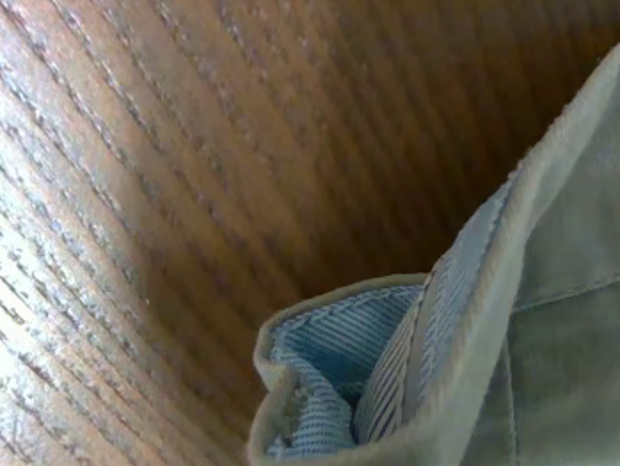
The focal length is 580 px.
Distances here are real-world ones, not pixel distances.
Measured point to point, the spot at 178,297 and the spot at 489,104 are 5.4 cm apart.
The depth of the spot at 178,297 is 8.5 cm.
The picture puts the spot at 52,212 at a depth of 7.8 cm.
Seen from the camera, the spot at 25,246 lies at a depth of 7.9 cm.
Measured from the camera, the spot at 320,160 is 8.2 cm away.
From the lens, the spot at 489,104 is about 8.6 cm away.
